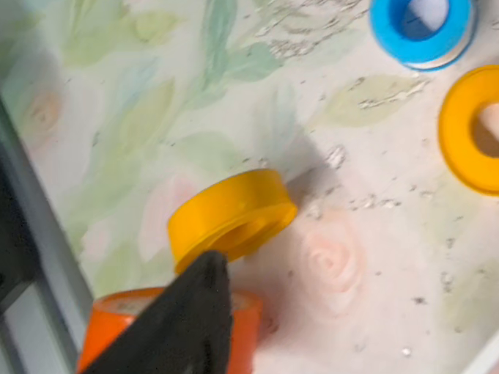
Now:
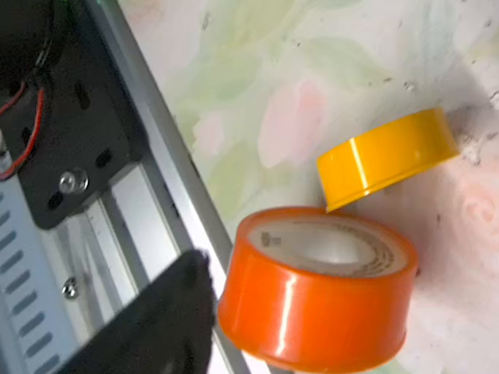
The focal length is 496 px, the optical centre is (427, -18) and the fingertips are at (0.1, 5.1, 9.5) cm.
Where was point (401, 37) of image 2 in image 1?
[256, 121]
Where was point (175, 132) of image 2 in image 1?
[66, 247]
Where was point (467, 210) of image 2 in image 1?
[312, 260]
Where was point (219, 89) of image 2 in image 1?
[105, 198]
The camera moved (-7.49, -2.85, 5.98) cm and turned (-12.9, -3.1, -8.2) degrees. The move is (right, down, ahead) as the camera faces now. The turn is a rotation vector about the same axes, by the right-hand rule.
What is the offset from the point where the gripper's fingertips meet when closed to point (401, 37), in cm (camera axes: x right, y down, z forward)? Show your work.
Match in image 1: (256, 121)
Lens distortion: small
Without the rotation = (256, 121) rotated by (12.9, 3.1, 8.2) degrees = (281, -18)
Parallax in x = 281 − 401 = -120 px
Pixels from centre = 281 − 427 = -146 px
Depth = (focal length × move right − pixels from centre × move ahead) ÷ parallax = (496 × (-7.49) − (-146) × 5.98) ÷ (-120) = (-3715.04 − (-873.08)) ÷ (-120) = -2841.96 ÷ (-120) = 23.7 cm
Right of the camera ≈ -1.2 cm
Down from the camera ≈ 2.4 cm
From the fingertips = (right, down, depth) − fingertips = (-1.2, 2.4, 23.7) − (0.1, 5.1, 9.5) = (-1.3, -2.7, 14.2) cm
Would the fingertips close on that exact spot? no
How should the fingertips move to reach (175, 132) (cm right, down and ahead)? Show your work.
Match in image 1: (66, 247)
Lens distortion: small
Without the rotation = (66, 247) rotated by (12.9, 3.1, 8.2) degrees = (108, 66)
Parallax in x = 108 − 175 = -67 px
Pixels from centre = 108 − 427 = -319 px
Depth = (focal length × move right − pixels from centre × move ahead) ÷ parallax = (496 × (-7.49) − (-319) × 5.98) ÷ (-67) = (-3715.04 − (-1907.62)) ÷ (-67) = -1807.42 ÷ (-67) = 27.0 cm
Right of the camera ≈ -13.8 cm
Down from the camera ≈ 7.6 cm
From the fingertips = (right, down, depth) − fingertips = (-13.8, 7.6, 27.0) − (0.1, 5.1, 9.5) = (-13.9, 2.5, 17.5) cm
Would the fingertips close on that exact spot? no
